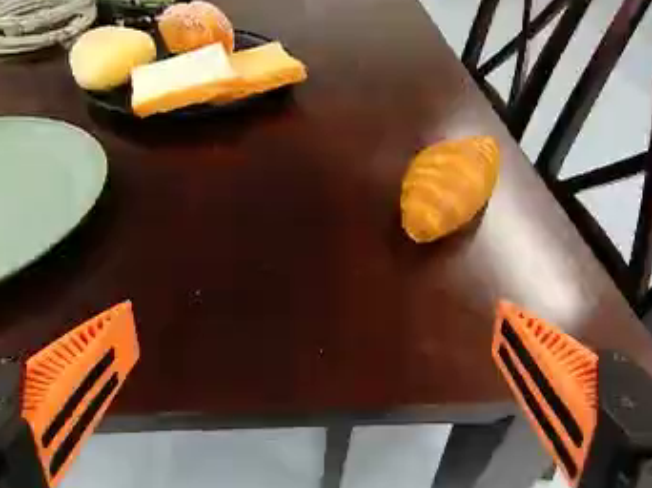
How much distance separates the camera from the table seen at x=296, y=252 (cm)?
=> In camera coordinates, the table seen at x=296, y=252 has a depth of 33.4 cm.
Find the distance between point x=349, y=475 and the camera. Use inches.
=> Seen from the camera, point x=349, y=475 lies at a depth of 36.6 in.
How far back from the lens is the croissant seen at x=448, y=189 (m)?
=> Measured from the camera, the croissant seen at x=448, y=189 is 0.338 m away.
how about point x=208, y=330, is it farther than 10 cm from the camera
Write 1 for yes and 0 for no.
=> 1
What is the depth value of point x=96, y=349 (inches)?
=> Point x=96, y=349 sits 5.9 in from the camera.
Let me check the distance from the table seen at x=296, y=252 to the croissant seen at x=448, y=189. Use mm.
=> The distance of the table seen at x=296, y=252 from the croissant seen at x=448, y=189 is about 123 mm.
